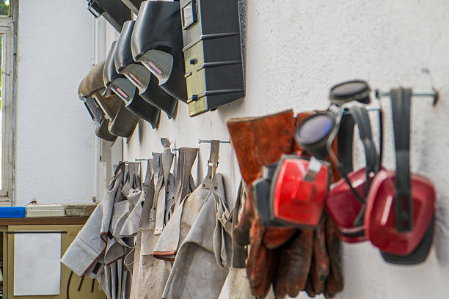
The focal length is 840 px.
What's the actual width across the red plastic shell near (387,213), in m? Digits only.

0.09

Please give distance of the black welding helmet near (141,74) from the red plastic shell near (387,213). Answer in m. Digits only.

1.82

